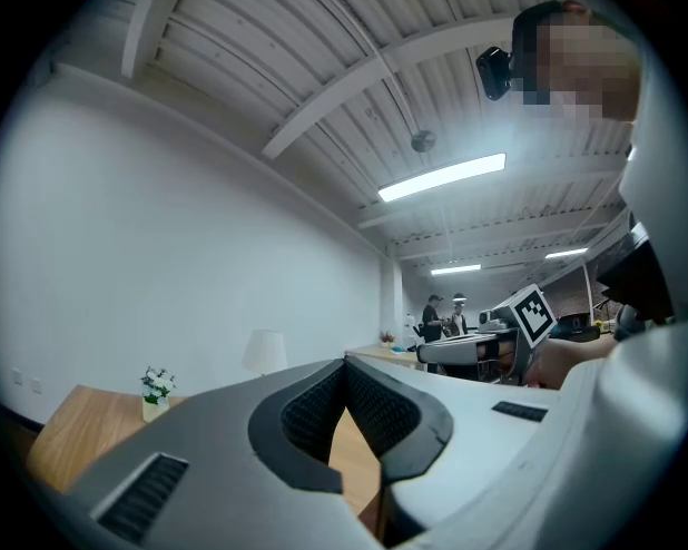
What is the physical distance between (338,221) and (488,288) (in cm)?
418.8

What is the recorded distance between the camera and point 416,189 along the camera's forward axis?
3.534 ft

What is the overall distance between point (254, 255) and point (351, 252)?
1.22 meters

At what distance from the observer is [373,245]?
242.0 cm

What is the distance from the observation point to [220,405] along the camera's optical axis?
55mm

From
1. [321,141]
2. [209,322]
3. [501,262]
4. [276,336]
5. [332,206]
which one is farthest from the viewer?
[501,262]

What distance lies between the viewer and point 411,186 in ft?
3.47

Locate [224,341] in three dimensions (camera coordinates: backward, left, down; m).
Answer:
(-0.917, 0.769, 0.431)

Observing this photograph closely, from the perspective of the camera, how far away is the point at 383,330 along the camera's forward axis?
2518 mm

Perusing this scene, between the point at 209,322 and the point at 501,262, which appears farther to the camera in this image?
the point at 501,262

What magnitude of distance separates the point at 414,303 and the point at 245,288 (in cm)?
394.5

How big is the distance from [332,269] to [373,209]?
90.5 centimetres

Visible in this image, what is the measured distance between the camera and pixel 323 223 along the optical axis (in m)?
1.74

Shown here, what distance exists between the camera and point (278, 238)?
4.300 ft

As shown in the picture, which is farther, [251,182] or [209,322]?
[251,182]

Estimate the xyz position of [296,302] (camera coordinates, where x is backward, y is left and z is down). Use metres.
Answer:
(-1.394, 0.402, 0.233)

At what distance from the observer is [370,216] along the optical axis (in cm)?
196.6

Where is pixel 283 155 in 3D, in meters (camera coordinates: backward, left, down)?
(-1.231, 0.537, -1.043)

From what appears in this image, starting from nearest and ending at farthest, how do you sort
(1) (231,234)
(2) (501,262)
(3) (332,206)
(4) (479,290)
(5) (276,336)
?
(5) (276,336) → (1) (231,234) → (3) (332,206) → (2) (501,262) → (4) (479,290)

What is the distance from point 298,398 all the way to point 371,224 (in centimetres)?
210.3

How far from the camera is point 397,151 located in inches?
48.26

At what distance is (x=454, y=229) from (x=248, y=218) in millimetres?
2789

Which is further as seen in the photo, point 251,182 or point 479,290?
point 479,290
